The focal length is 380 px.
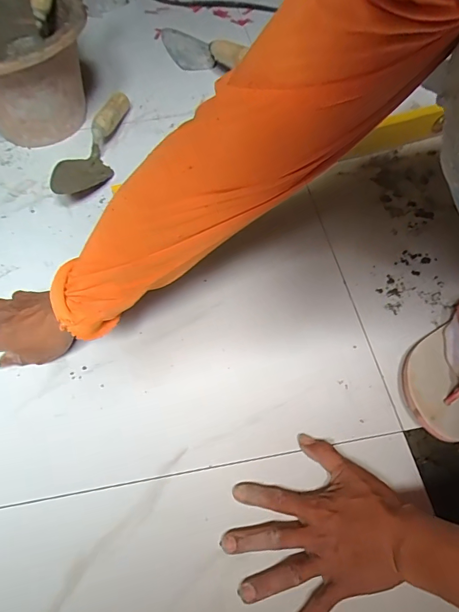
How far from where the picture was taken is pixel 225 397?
42.7cm

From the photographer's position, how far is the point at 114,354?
0.464 meters

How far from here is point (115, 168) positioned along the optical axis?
2.085 ft

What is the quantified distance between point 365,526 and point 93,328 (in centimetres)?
30.6

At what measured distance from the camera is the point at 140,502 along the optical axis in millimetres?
378

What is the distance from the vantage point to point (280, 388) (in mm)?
431

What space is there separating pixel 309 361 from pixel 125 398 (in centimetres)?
21.7

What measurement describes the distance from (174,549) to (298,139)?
365 millimetres

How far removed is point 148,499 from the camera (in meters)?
0.379

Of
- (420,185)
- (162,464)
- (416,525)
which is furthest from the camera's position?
(420,185)

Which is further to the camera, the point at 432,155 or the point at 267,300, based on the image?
the point at 432,155

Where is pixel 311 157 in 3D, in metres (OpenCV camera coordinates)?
(0.050, -0.089, 0.230)

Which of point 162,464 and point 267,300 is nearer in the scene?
point 162,464

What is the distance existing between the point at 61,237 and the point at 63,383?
0.769 ft

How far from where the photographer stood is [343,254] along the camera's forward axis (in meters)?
0.519

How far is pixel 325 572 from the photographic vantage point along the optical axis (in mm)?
329

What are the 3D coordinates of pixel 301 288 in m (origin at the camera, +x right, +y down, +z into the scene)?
(0.095, -0.023, 0.501)

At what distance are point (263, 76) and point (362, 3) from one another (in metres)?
0.058

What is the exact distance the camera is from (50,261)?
0.544 m

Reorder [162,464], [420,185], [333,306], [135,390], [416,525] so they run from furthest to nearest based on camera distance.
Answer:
[420,185] > [333,306] > [135,390] > [162,464] > [416,525]

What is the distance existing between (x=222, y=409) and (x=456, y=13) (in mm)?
368

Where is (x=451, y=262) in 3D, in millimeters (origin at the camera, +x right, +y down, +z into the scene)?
(295, -57, 506)

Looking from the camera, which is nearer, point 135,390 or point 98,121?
point 135,390
